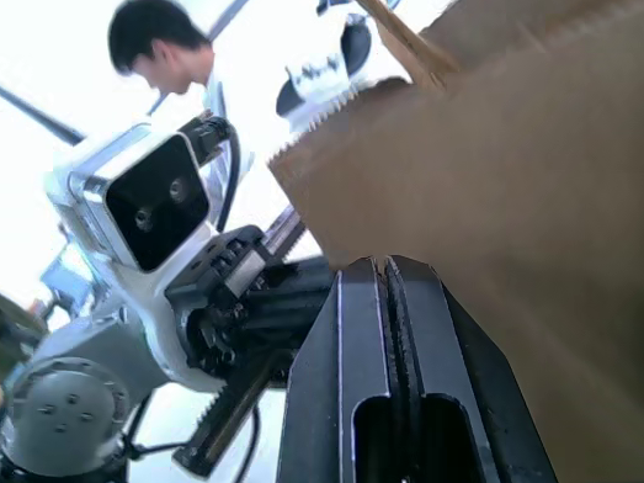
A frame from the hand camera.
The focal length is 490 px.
Find which of the bag at [595, 243] and the point at [202, 380] lies farther from the camera.
Answer:
the point at [202, 380]
Where along the depth axis is the point at [201, 200], counting from the camera? [millimeters]
Answer:
181 millimeters
how far behind the point at [64, 169], depth-wise, is the point at [203, 240]? [millimeters]
Answer:
32 millimeters
How far from the camera would you say the point at [435, 102] is? [millimeters]
Answer:
90 millimeters
In this picture, how far from the camera is the point at [20, 410]? [millimeters]
Answer:
220 millimeters
I'd like the distance from the camera to the point at [65, 362]. [millimeters]
Answer:
223 millimeters
